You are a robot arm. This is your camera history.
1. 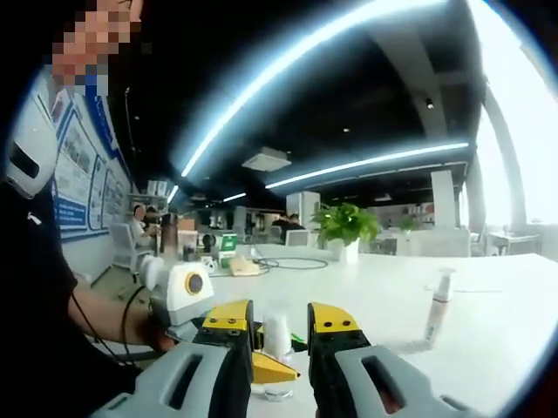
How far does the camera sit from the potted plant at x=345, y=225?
about 2.8 ft

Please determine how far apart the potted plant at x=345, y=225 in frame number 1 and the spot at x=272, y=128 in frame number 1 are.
about 8.9 ft

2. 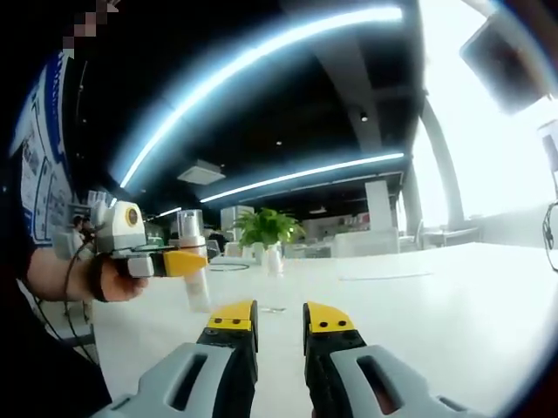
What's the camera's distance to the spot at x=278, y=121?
about 8.6 ft

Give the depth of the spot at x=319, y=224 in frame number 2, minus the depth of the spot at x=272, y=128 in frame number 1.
7.9 ft

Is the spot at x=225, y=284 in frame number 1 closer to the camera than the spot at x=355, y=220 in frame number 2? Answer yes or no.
yes

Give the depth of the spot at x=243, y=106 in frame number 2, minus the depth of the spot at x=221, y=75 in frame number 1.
1.8 ft

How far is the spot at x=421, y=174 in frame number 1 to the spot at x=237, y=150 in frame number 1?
about 15.8 ft

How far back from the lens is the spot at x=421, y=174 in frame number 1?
about 13.4 ft

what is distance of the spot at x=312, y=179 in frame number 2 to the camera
about 14.9 ft

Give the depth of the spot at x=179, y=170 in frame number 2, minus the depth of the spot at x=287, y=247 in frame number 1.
6.5 ft

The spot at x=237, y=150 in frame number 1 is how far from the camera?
about 12.0 ft

